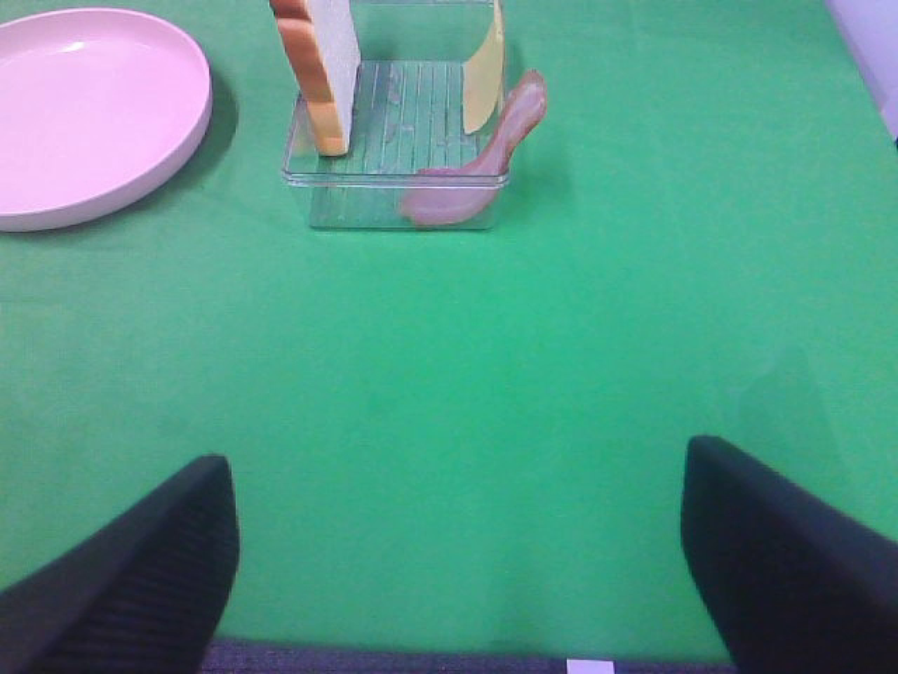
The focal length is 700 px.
> In this picture, the bread slice is left of the gripper or right? Reply in plain English.
Left, no doubt.
> Along the approach vector, what's the offset from the TCP to the bread slice? Round it. Reply in plain English.
33 centimeters or so.
